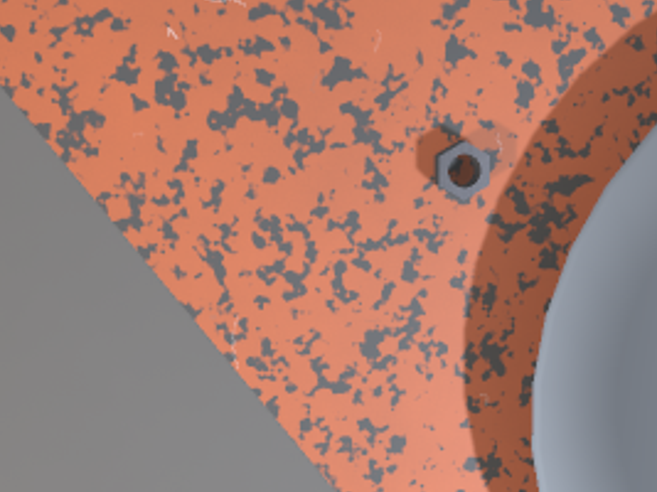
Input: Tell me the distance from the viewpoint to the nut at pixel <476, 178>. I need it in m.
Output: 0.299 metres.
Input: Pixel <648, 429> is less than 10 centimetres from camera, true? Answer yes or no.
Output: No.
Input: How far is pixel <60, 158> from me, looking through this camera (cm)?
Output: 29.1 centimetres.
